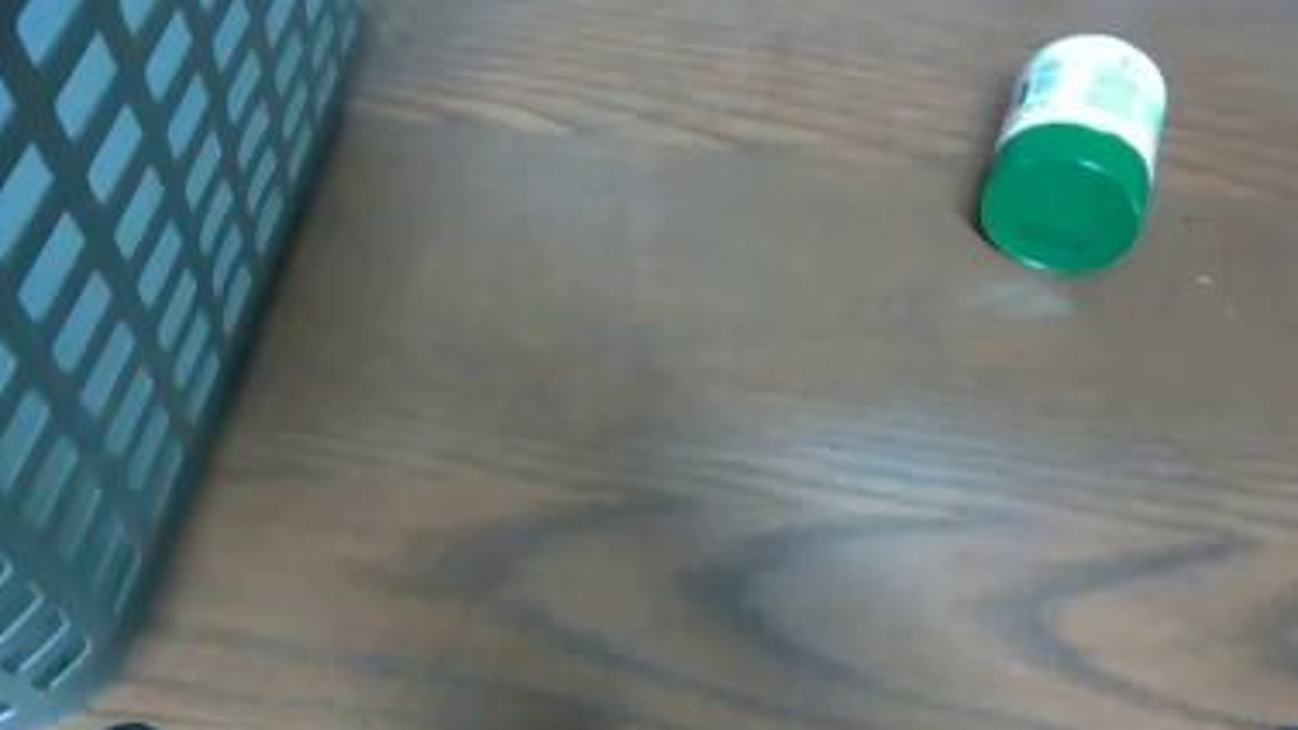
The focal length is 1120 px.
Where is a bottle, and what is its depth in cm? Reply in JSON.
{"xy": [1079, 139], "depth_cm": 45.0}
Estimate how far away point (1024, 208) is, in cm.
47.2
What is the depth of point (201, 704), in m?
0.369
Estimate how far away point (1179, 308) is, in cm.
49.3
